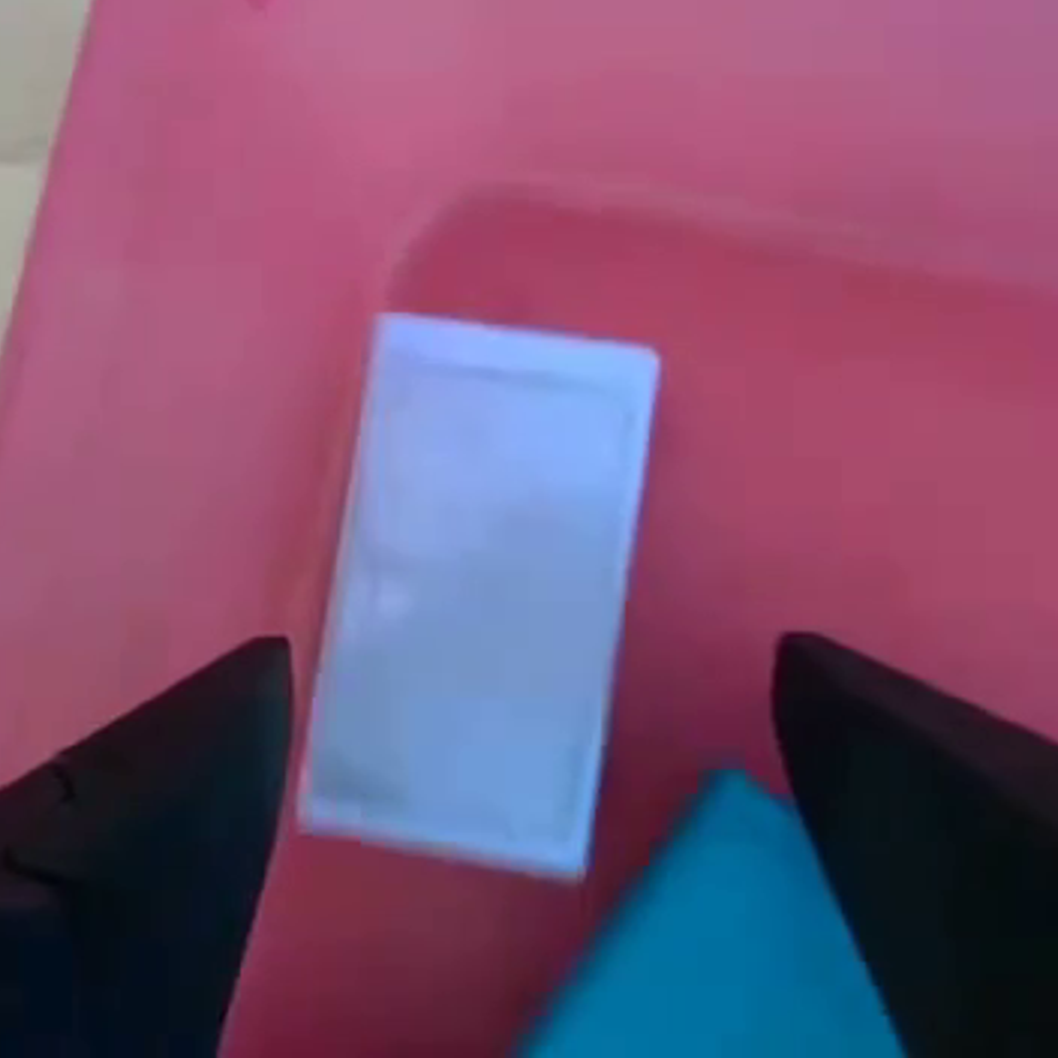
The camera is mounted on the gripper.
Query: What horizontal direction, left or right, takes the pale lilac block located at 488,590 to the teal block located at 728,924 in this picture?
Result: right
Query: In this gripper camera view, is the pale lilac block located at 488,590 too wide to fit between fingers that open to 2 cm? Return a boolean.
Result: true
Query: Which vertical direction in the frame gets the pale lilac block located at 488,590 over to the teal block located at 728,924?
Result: down
